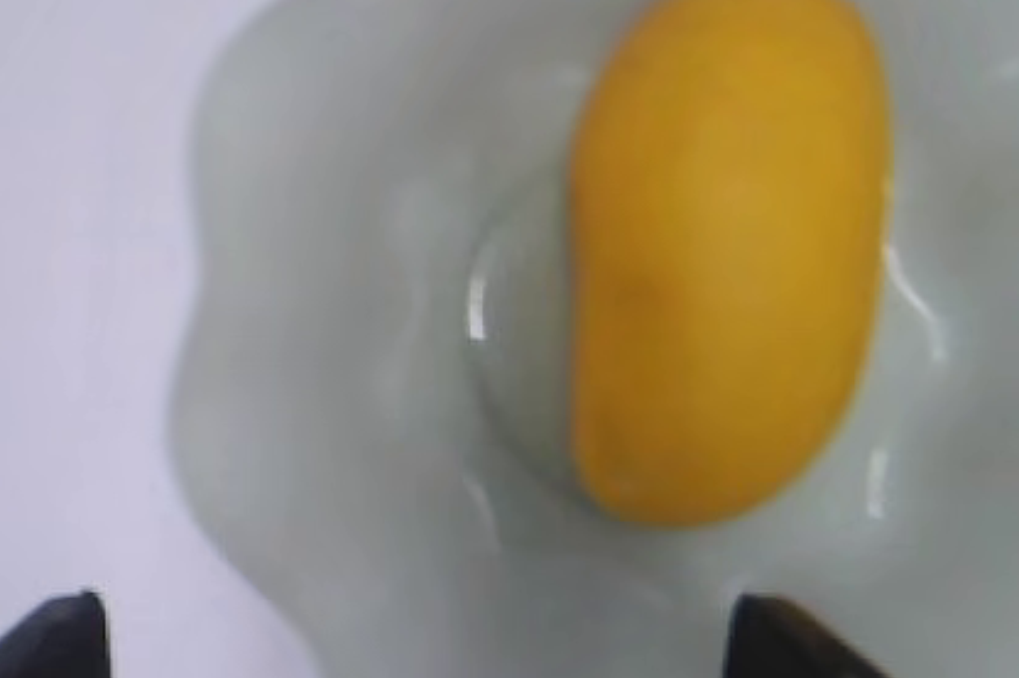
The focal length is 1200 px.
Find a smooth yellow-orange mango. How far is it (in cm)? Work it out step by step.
Pixel: (731, 157)
Opposite edges: (571, 247), (880, 247)
Size in the image = 880 − 571 = 309 px
Physical size ≈ 6.2 cm
Depth = focal length × physical size / size in the image = 1200 × 6.2 / 309 = 24.1 cm
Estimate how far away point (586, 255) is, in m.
0.261
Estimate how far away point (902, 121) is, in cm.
27.1
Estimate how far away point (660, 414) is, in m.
0.243
